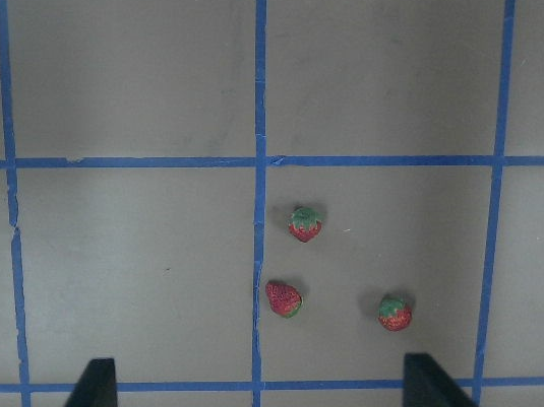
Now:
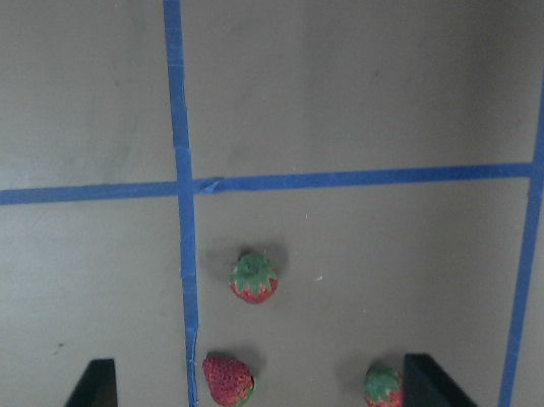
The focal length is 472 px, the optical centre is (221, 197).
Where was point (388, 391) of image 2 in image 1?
[396, 309]
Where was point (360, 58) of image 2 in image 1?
[378, 82]
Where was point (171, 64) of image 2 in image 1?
[257, 81]
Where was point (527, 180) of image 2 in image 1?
[490, 167]
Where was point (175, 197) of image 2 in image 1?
[254, 167]
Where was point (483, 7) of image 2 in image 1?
[457, 53]
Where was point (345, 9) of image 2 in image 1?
[368, 51]
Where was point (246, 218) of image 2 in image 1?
[300, 185]
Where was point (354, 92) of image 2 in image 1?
[374, 104]
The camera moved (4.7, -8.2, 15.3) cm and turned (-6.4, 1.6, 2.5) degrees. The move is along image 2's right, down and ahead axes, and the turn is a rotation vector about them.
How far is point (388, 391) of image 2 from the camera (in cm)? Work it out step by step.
Match in image 1: (396, 309)
Lens distortion: small
With the camera's turn undone = (396, 309) rotated by (6.4, -1.6, -2.5) degrees = (381, 247)
Parallax in y = 247 - 391 = -144 px
Pixels from centre = 247 - 197 = 50 px
Depth = (focal length × move down - pixels from centre × move ahead) / parallax = (472 × (-8.2) - 50 × 15.3) / (-144) = (-3870.4 - 765) / (-144) = -4635.4 / (-144) = 32.2 cm
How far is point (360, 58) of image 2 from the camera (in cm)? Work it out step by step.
Match in image 1: (378, 82)
Lens distortion: small
With the camera's turn undone = (378, 82) rotated by (6.4, -1.6, -2.5) degrees = (362, 19)
Parallax in y = 19 - 58 = -39 px
Pixels from centre = 19 - 197 = -178 px
Depth = (focal length × move down - pixels from centre × move ahead) / parallax = (472 × (-8.2) - (-178) × 15.3) / (-39) = (-3870.4 - (-2723.4)) / (-39) = -1147 / (-39) = 29.4 cm
